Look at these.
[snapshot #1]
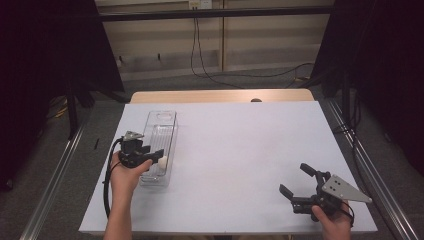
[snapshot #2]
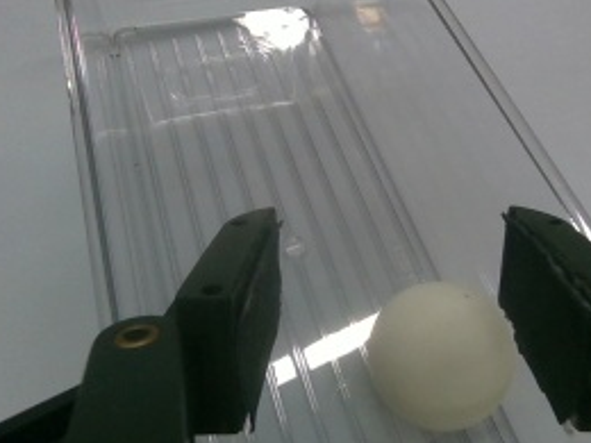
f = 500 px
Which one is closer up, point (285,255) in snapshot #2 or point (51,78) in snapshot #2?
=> Point (285,255) in snapshot #2.
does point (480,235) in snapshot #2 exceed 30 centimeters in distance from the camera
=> No.
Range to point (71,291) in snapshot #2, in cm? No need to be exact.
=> 17 centimeters.
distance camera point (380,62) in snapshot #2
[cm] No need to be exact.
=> 23 centimeters.
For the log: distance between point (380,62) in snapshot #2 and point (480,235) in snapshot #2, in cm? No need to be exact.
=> 10 centimeters.
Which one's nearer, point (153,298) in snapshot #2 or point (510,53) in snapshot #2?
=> Point (153,298) in snapshot #2.
